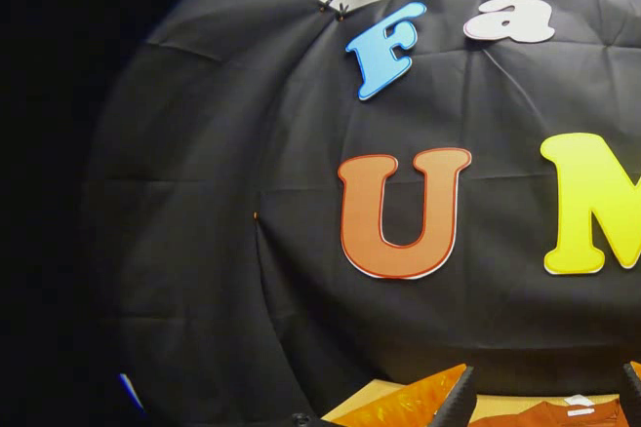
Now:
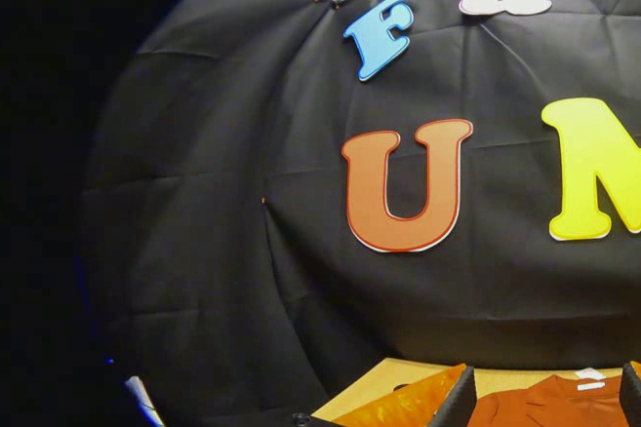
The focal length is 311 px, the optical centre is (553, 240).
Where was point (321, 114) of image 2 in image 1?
[319, 131]
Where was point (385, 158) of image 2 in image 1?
[382, 183]
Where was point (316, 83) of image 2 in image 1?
[315, 98]
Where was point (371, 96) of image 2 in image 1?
[370, 116]
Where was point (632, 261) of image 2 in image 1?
[624, 295]
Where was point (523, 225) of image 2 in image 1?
[518, 258]
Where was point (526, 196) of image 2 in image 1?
[522, 229]
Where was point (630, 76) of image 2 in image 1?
[628, 111]
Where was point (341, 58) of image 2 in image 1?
[343, 73]
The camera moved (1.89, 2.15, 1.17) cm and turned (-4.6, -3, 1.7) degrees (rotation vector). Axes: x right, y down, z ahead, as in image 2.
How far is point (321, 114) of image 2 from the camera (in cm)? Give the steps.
Match in image 1: (319, 131)
Lens distortion: too large to triangulate
Depth by eye ≈ 53.4 cm
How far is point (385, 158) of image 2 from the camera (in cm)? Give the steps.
Match in image 1: (382, 183)
Lens distortion: too large to triangulate
Depth by eye ≈ 54.3 cm
